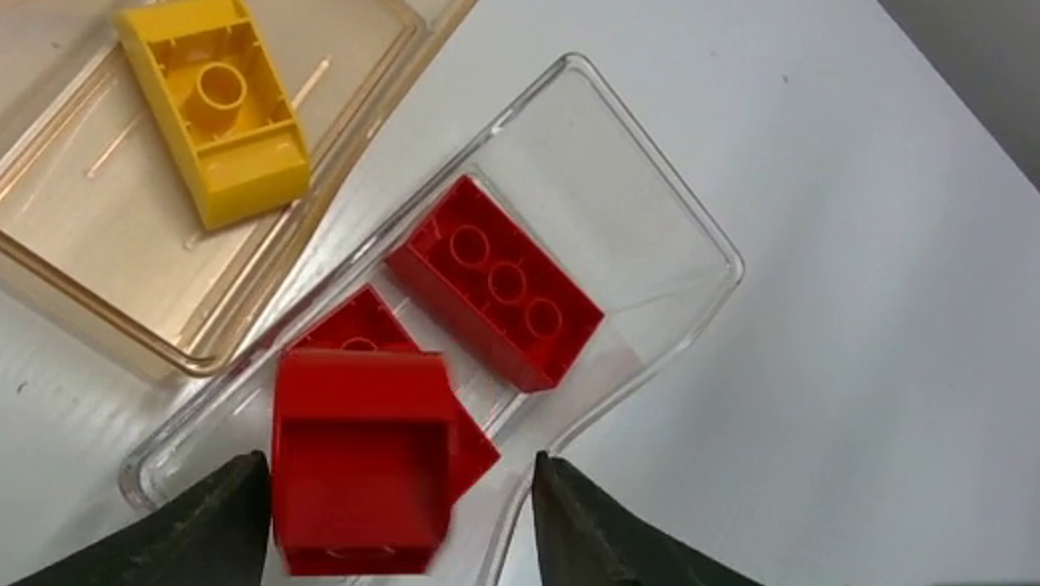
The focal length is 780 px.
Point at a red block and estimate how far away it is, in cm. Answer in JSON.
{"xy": [473, 266], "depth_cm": 22.9}
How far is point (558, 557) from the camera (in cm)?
11.9
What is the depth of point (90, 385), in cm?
20.7
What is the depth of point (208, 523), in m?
0.110
